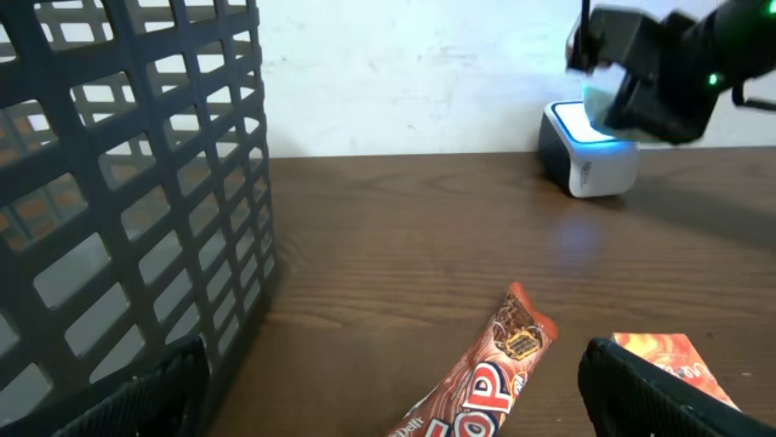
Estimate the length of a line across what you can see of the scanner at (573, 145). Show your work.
Actual size: about 13.8 cm
Edge pixels: (540, 120), (629, 188)
Size in pixels = sqrt((629 - 540)^2 + (188 - 120)^2) = 112 px
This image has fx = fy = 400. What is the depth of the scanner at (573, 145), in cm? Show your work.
Distance from the camera = focal length * actual size / size in pixels = 400 * 13.8 / 112 = 49.3 cm
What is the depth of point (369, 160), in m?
0.588
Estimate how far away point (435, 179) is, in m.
0.533
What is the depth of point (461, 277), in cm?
36.5
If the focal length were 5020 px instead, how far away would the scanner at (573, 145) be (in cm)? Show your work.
Distance from the camera = focal length * actual size / size in pixels = 5020 * 13.8 / 112 = 618.5 cm
